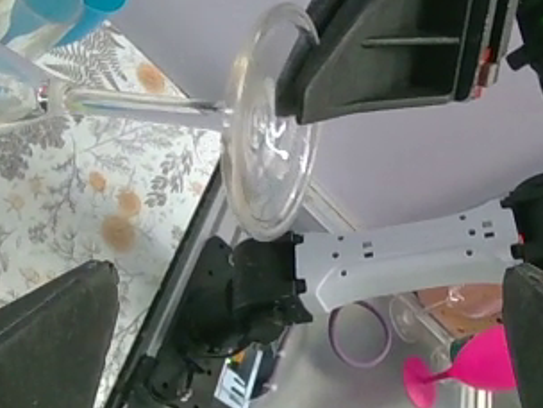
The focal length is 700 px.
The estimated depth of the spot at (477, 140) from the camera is 89.2cm.
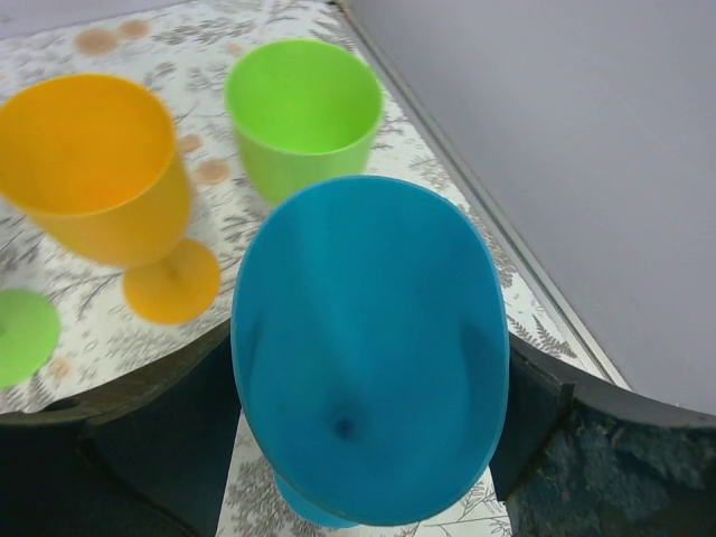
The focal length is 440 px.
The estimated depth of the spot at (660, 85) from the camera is 28.6cm.
